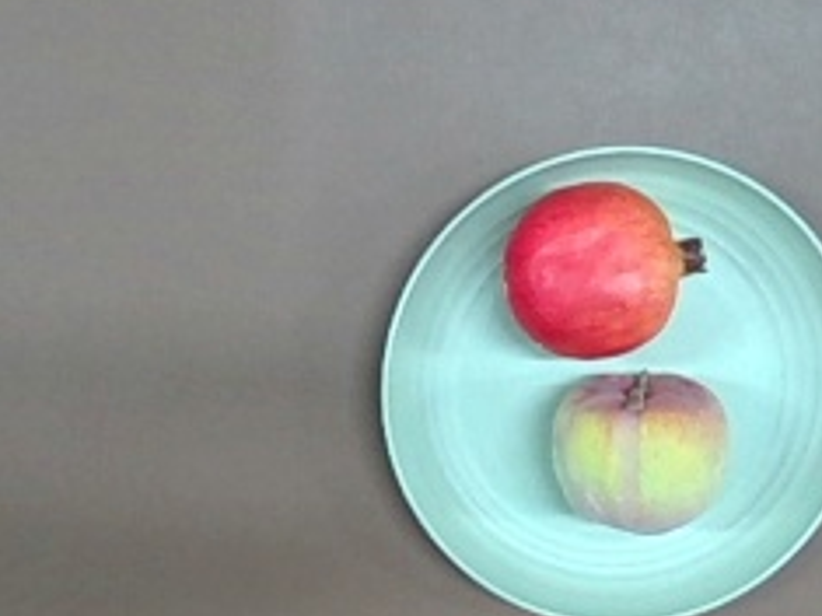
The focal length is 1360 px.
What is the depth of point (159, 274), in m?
0.629
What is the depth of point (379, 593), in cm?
65.8
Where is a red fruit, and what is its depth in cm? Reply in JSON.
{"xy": [596, 260], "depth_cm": 55.6}
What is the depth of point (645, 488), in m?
0.580
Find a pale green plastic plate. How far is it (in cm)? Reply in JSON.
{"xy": [760, 327], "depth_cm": 63.5}
